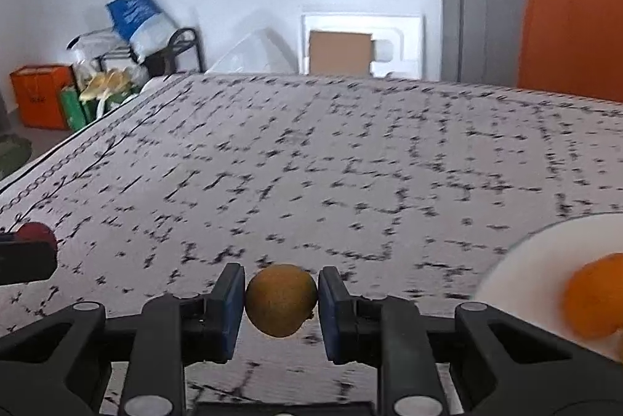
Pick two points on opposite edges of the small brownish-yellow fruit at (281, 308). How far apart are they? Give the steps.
Actual span: about 2.1 cm
Opposite edges: (281, 264), (281, 338)
Span in pixels = 338 - 264 = 74 px
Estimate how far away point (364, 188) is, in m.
0.302
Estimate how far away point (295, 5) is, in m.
1.709
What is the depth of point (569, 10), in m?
0.546
